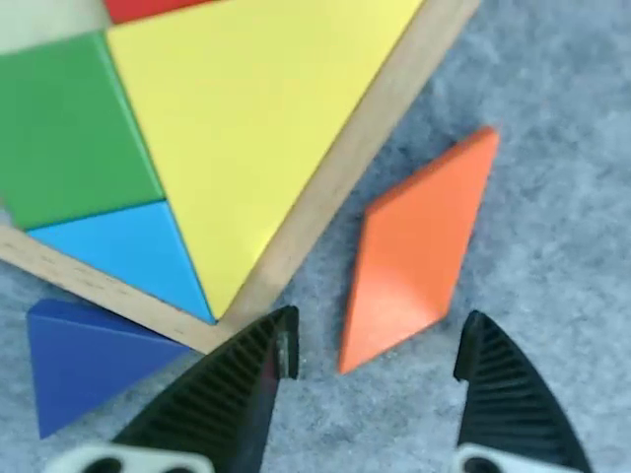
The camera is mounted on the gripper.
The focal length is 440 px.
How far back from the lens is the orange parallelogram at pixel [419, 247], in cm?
10.9 cm.
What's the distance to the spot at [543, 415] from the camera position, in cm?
I'd say 8.2 cm.
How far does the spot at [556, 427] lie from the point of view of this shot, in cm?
8.0 cm.
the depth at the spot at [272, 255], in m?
Close to 0.110 m.
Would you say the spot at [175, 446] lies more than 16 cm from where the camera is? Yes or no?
No.
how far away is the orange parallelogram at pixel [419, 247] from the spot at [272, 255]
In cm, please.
Just about 3.6 cm.
